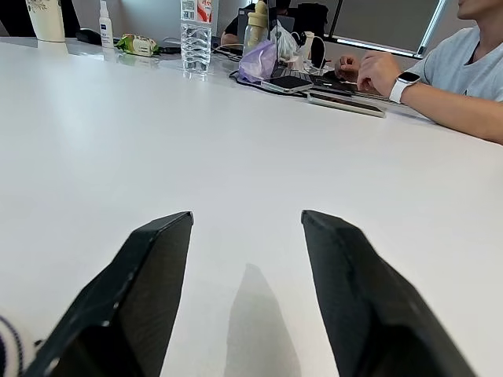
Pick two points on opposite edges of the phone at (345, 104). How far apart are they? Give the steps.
Physical size ≈ 16.4 cm
Opposite edges: (308, 97), (384, 113)
Size in pixels = √((384 - 308)² + (113 - 97)²) = 78 px
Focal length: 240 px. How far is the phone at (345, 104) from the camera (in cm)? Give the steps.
Distance = focal length · physical size / size in pixels = 240 · 16.4 / 78 = 50.5 cm
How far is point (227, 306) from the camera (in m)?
0.102
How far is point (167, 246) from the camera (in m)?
0.077
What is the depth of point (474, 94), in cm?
60.9
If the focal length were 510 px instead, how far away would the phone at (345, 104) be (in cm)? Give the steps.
Distance = focal length · physical size / size in pixels = 510 · 16.4 / 78 = 107.2 cm
